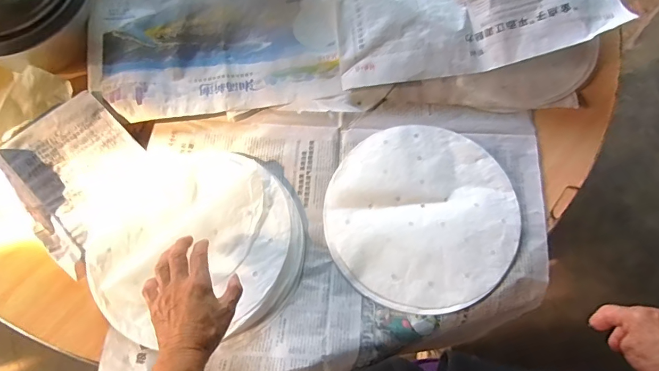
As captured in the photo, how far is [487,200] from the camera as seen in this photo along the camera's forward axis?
54.4 centimetres

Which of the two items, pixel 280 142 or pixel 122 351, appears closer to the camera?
pixel 122 351

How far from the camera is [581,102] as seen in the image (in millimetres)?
592

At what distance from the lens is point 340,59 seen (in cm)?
61.1

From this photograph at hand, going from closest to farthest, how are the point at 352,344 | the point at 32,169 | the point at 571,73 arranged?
the point at 352,344 → the point at 32,169 → the point at 571,73

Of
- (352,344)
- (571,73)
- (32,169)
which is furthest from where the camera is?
(571,73)

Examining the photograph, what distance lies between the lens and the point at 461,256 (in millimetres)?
512

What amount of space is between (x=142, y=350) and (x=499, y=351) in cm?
100.3

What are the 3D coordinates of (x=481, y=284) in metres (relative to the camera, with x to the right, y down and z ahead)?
(0.186, 0.121, 0.499)

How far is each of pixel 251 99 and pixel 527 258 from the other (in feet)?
1.441

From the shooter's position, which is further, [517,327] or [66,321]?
[517,327]

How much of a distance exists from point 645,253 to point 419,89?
0.982 m

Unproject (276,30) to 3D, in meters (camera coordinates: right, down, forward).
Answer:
(-0.084, -0.245, 0.644)

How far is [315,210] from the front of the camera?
0.553 meters

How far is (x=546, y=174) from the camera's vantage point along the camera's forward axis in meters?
0.558

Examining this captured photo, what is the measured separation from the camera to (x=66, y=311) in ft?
1.702

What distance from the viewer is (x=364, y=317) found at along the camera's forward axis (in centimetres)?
49.1

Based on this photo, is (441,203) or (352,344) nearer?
(352,344)

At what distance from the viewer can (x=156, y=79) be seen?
1.976 ft

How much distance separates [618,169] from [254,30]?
120.5 centimetres

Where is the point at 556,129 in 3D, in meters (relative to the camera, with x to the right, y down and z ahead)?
(0.320, -0.078, 0.574)

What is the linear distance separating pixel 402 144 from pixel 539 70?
23.9 centimetres

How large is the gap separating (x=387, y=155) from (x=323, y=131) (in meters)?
0.101
